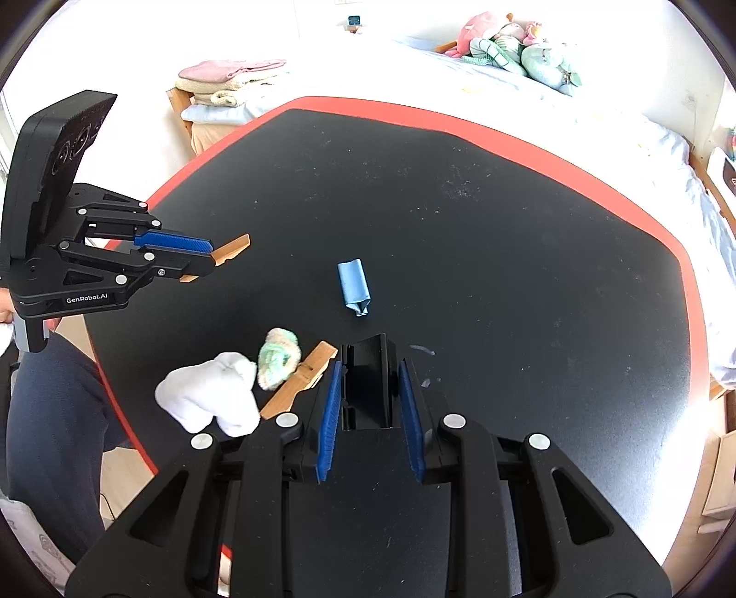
Input: Can you tell how far point (410, 201) is from the camera? In centimetres, please.
Output: 23.9
Input: What is the depth value of the strip at (234, 243)? In centimetres, please.
Output: 17.7
Input: which one closer to camera, point (443, 471) or point (496, 147)?
Output: point (443, 471)
Input: Which one is deeper in the image, point (393, 467) or point (491, 289)?
Output: point (491, 289)
Input: Tell me the distance between the strip at (234, 243) and point (410, 201). In centimetres, please.
Output: 15.1
